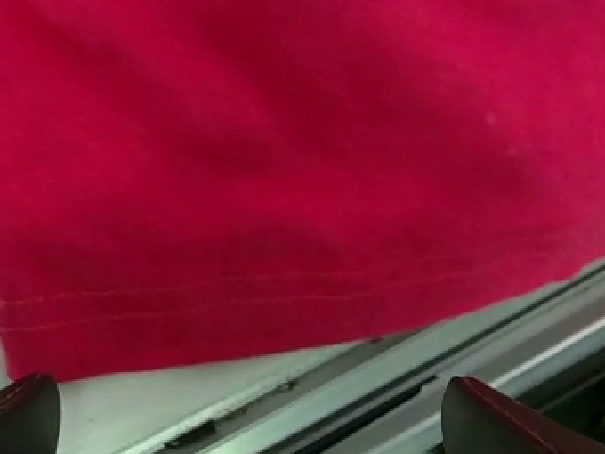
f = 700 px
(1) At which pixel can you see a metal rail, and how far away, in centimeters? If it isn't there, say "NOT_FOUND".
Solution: (541, 324), 21.9 centimeters
